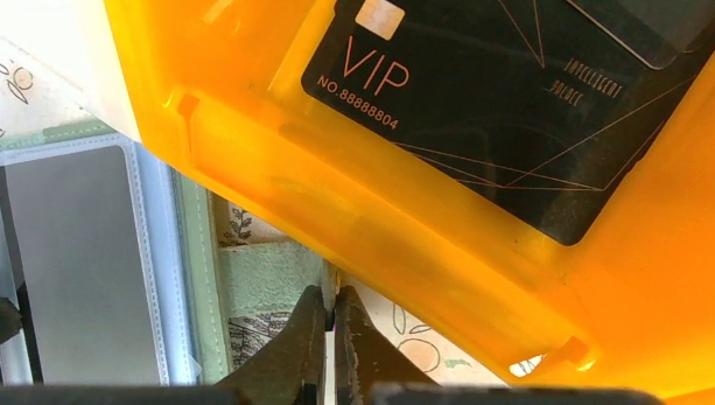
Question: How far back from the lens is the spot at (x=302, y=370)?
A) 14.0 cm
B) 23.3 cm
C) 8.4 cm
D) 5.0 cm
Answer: C

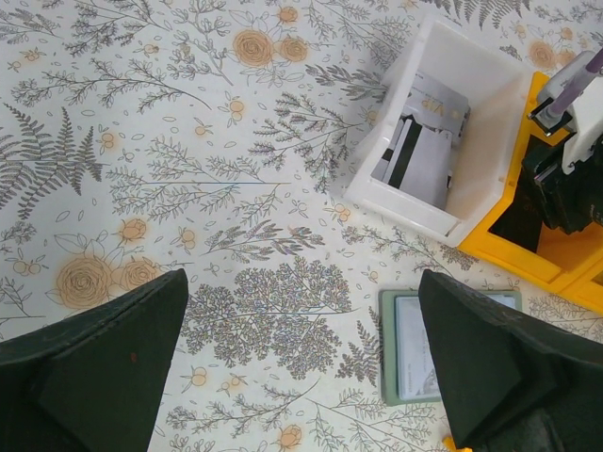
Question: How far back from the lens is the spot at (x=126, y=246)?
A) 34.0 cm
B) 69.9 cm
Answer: A

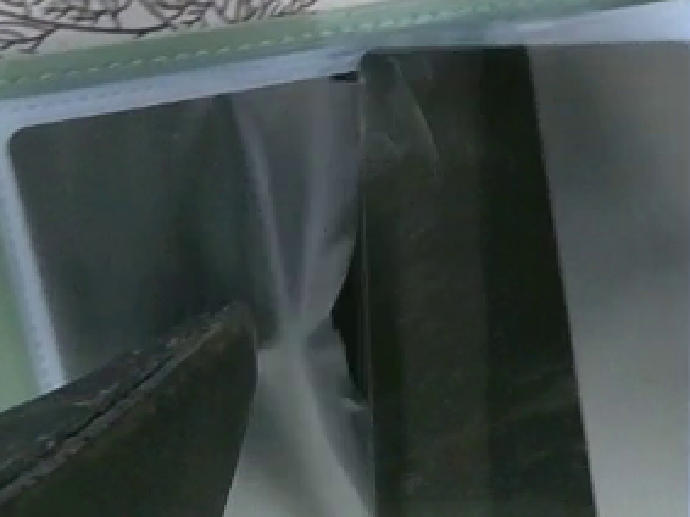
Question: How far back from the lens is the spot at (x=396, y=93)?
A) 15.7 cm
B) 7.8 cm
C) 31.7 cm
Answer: A

